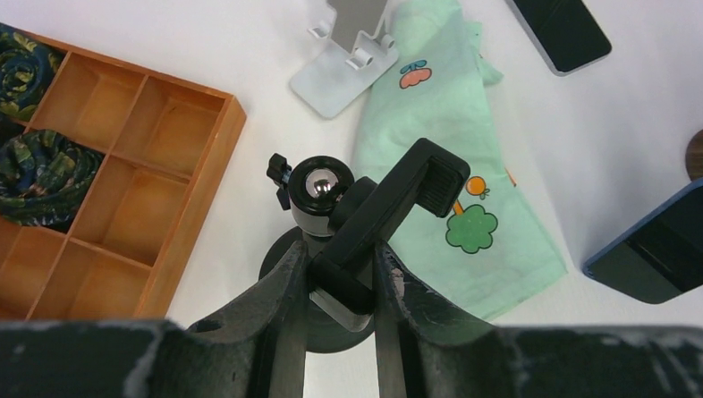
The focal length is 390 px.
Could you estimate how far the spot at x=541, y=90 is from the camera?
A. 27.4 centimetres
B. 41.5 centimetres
B
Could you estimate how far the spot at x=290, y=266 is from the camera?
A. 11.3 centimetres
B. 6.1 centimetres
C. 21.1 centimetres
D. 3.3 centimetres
A
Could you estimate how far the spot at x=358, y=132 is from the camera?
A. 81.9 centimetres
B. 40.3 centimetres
B
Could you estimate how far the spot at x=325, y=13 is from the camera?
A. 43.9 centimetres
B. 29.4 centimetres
A
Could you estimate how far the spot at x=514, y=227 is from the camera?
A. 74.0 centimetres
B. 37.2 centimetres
B
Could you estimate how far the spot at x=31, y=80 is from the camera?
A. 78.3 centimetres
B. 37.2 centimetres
B
